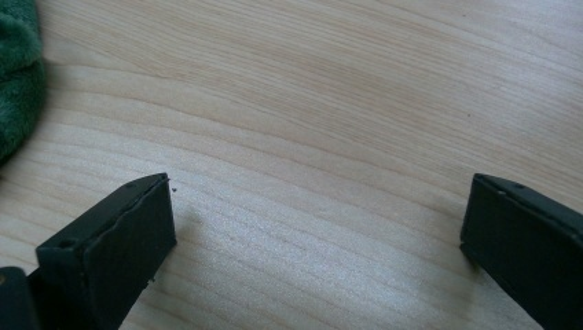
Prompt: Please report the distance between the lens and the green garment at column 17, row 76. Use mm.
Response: 115 millimetres

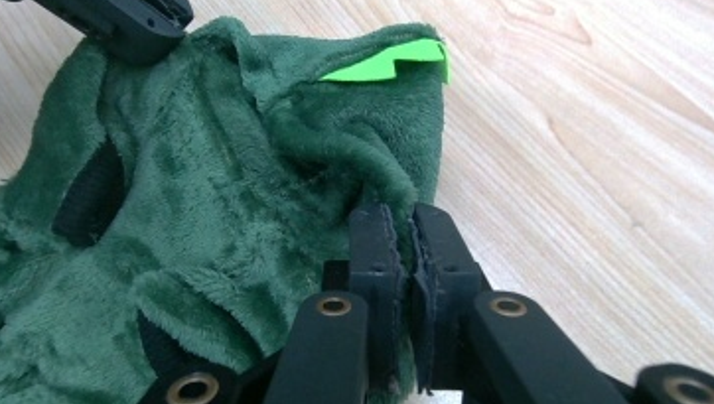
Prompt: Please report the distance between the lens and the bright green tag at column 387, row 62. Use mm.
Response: 124 millimetres

